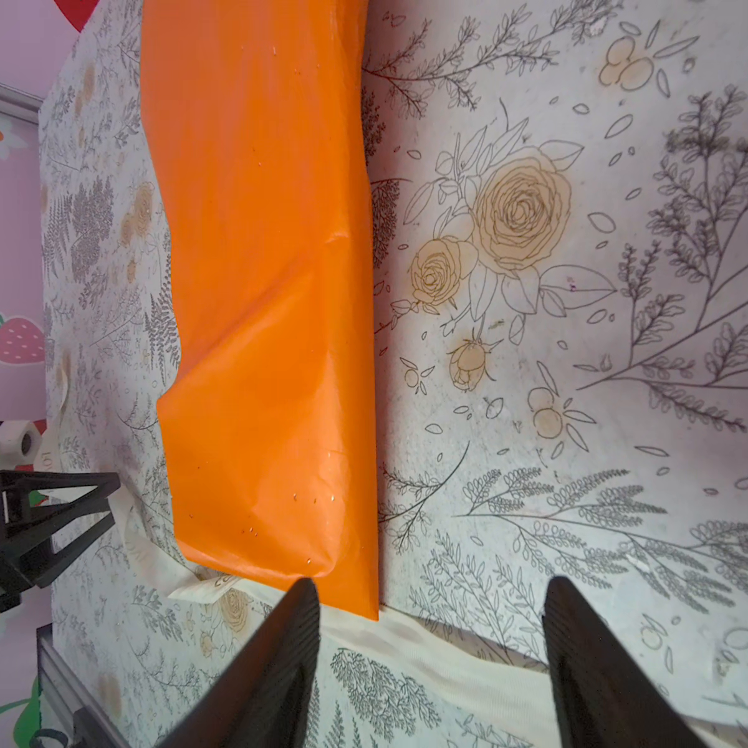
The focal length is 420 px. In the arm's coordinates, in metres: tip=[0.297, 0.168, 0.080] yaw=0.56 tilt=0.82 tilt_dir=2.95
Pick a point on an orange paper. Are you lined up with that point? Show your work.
Orange paper: at (249, 71)
Spot straight below the gripper: (546, 524)
Offset right in the image: about -0.127 m
Offset up in the image: about 0.188 m
Image right, in the arm's axes = (cos(yaw), sin(yaw)) = (cos(0.56), sin(0.56)) = (0.847, 0.531)
Image up, in the arm's axes = (-sin(yaw), cos(yaw)) = (-0.531, 0.847)
Move = offset right * image right + offset up * image up = -0.127 * (0.847, 0.531) + 0.188 * (-0.531, 0.847) = (-0.207, 0.092) m
New position = tip + move = (0.297, 0.168) + (-0.207, 0.092) = (0.090, 0.260) m
Distance to move = sqrt((-0.207)^2 + 0.092^2) = 0.227 m
Lined up (within 0.02 m)? 0.227 >= 0.02, so no
